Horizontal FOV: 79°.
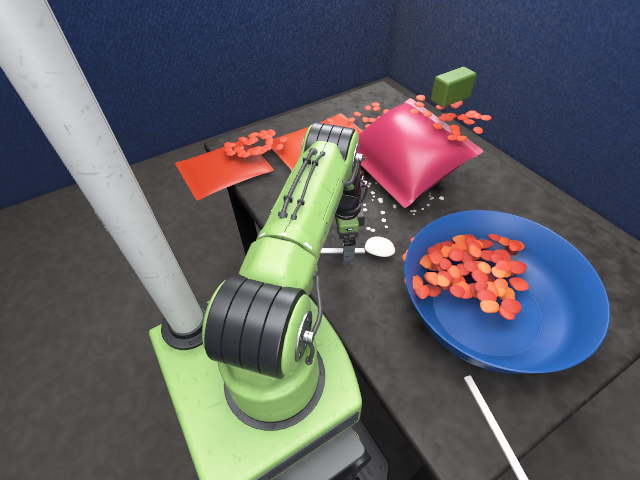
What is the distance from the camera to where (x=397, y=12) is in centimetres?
284.8

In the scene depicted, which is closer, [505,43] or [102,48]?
[102,48]

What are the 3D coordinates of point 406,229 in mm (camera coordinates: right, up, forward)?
(259, 31, 1169)

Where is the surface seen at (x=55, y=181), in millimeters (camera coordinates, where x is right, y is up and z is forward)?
(-1613, 357, 2379)

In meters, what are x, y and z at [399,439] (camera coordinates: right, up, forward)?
(0.296, -0.743, 1.453)

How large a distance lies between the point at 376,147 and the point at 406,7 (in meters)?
2.053

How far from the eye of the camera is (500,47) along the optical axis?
2261 mm

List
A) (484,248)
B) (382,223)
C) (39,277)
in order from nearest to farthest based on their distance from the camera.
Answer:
(484,248), (382,223), (39,277)

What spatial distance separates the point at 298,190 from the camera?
1.751 ft

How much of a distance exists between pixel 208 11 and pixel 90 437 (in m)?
2.188

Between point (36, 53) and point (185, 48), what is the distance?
228.9 cm

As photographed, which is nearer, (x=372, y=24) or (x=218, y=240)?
(x=218, y=240)

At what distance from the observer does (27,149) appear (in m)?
2.186

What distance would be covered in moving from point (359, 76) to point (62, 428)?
2878 mm

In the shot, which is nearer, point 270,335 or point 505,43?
point 270,335

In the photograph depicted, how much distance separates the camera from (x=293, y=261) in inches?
18.16

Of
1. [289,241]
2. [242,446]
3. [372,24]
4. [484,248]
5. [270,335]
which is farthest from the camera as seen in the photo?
[372,24]

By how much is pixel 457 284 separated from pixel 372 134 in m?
0.582

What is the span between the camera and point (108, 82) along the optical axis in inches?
85.86

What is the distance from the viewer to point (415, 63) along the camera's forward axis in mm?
2904

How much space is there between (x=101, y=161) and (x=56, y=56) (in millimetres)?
95

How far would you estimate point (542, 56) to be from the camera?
6.806ft

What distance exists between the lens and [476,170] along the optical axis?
4.386 ft
